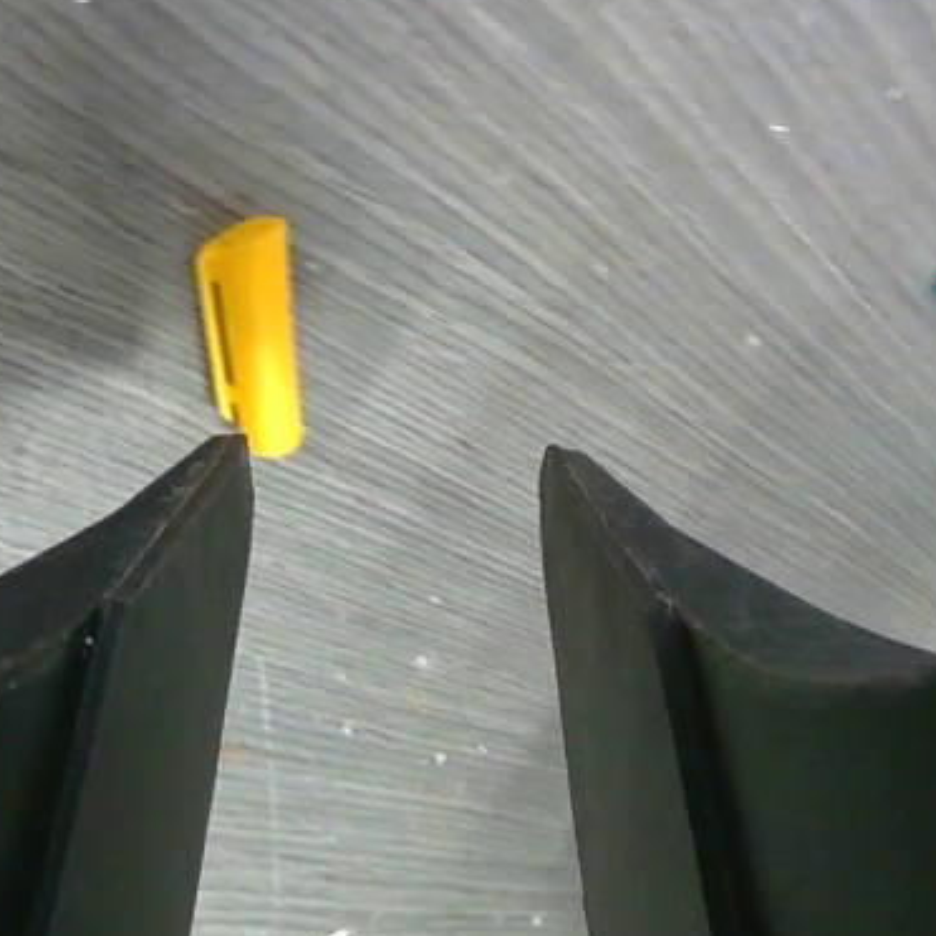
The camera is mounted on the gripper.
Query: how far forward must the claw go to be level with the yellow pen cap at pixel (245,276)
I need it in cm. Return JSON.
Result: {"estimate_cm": 2.8}
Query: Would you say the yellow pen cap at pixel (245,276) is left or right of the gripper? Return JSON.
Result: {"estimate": "left"}
